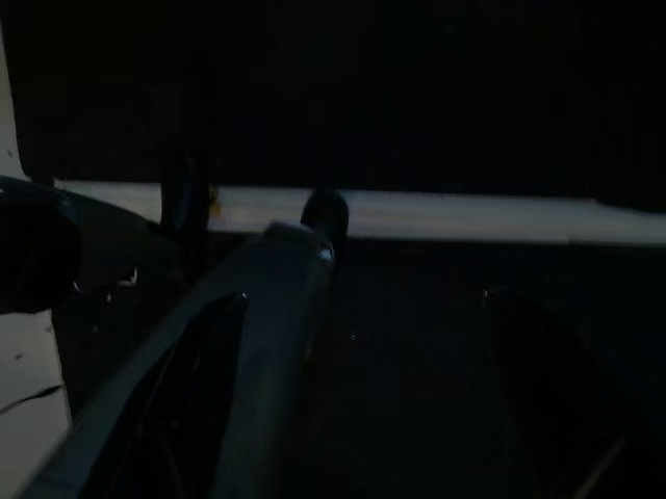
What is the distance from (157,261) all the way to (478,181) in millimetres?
467

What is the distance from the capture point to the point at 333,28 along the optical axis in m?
0.572

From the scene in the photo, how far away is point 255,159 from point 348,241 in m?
0.185

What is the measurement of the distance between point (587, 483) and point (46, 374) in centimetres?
85.7

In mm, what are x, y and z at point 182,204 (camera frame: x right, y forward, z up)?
(-213, 594, 58)

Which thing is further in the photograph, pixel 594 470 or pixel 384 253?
pixel 384 253

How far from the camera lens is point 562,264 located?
0.620m

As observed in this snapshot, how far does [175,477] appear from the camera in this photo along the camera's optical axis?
2.58 inches

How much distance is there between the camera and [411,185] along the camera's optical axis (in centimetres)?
61.7

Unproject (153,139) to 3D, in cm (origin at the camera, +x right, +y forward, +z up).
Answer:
(-26.9, 62.9, 15.8)

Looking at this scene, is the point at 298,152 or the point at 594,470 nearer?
the point at 594,470

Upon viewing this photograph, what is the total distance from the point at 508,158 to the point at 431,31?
0.666 feet

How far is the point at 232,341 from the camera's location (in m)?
0.099

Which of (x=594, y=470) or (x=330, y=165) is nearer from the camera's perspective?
(x=594, y=470)

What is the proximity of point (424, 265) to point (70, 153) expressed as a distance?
0.565 meters

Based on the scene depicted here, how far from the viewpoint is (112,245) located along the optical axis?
0.405 meters

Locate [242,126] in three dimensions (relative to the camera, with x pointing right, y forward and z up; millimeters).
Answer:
(-133, 618, 175)

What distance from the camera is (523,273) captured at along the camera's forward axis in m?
0.624

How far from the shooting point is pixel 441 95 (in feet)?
1.891

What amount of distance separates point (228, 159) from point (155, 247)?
0.182 meters

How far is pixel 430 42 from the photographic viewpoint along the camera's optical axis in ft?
1.834
